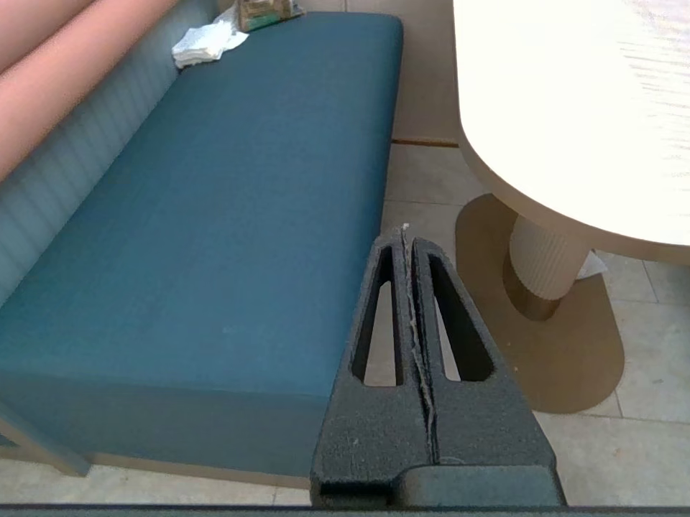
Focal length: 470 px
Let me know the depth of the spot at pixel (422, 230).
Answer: 1332 millimeters
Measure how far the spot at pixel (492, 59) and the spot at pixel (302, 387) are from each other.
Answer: 422 millimeters
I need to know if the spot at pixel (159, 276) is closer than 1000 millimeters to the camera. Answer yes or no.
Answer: yes
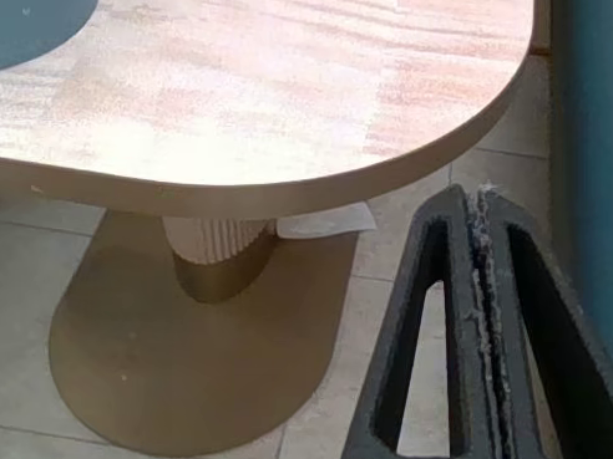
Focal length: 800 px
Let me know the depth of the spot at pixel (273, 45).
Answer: 374 millimeters
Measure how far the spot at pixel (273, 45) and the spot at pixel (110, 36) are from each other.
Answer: 73 millimeters
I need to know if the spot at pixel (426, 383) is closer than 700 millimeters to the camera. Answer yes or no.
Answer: no
